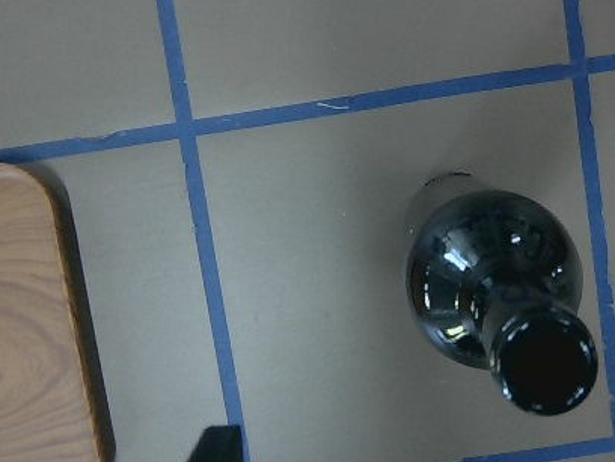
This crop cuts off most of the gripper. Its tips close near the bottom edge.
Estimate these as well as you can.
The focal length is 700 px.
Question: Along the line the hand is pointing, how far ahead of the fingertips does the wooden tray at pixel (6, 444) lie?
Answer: 0.266 m.

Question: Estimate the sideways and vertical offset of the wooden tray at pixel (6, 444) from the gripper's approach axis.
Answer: 0.262 m to the left, then 0.135 m down.

